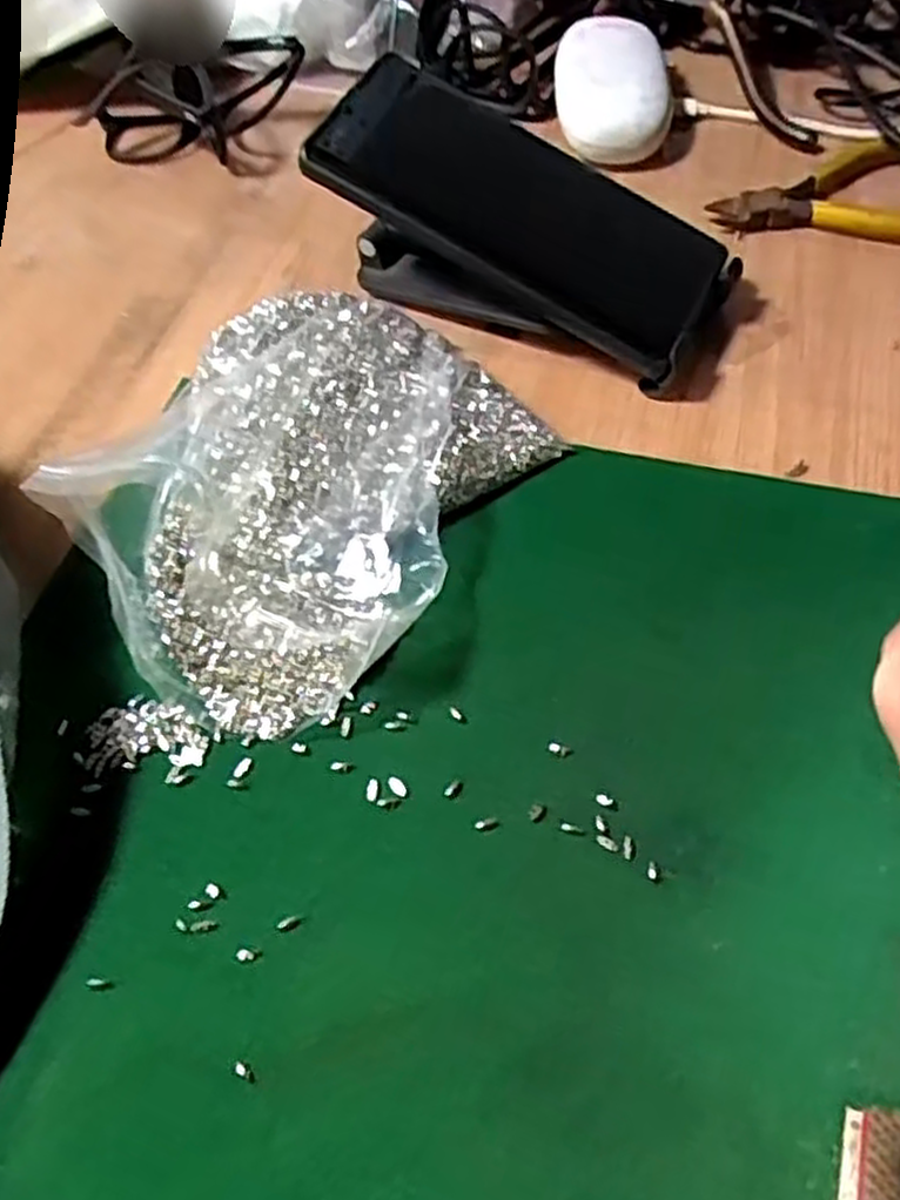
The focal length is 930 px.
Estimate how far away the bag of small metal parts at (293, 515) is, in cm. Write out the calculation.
Endpoints: (445, 339), (141, 678)
Real size ≈ 16.4 cm
Size in pixels = √((445 − 141)² + (678 − 339)²) = 455 px
Depth = focal length × real size / size in pixels = 930 × 16.4 / 455 = 33.5 cm
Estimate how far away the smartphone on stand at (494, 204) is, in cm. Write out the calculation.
Endpoints: (342, 97), (704, 327)
Real size ≈ 17.1 cm
Size in pixels = √((704 − 342)² + (327 − 97)²) = 429 px
Depth = focal length × real size / size in pixels = 930 × 17.1 / 429 = 37.1 cm
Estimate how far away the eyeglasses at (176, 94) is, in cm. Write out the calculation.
Endpoints: (82, 113), (281, 99)
Real size ≈ 10.4 cm
Size in pixels = √((281 − 82)² + (113 − 99)²) = 199 px
Depth = focal length × real size / size in pixels = 930 × 10.4 / 199 = 48.6 cm
